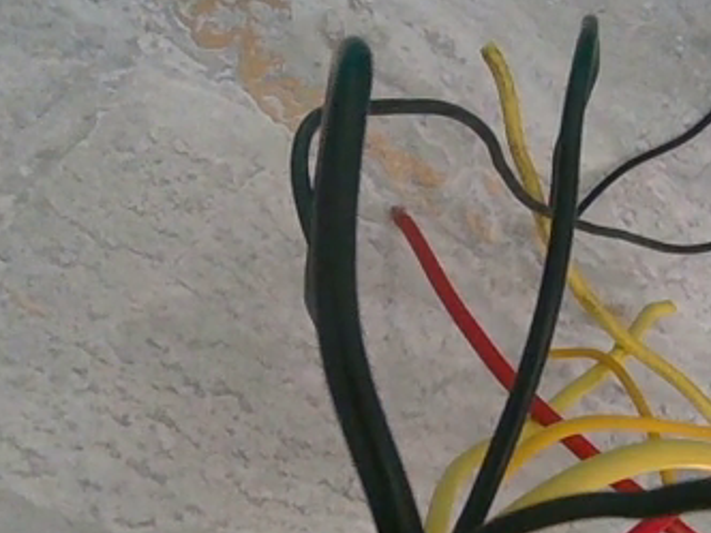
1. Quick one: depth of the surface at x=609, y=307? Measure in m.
about 0.185 m
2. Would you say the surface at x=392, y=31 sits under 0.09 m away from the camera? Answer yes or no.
no
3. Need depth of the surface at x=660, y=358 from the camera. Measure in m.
about 0.185 m
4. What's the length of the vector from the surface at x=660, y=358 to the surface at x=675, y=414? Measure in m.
about 0.014 m
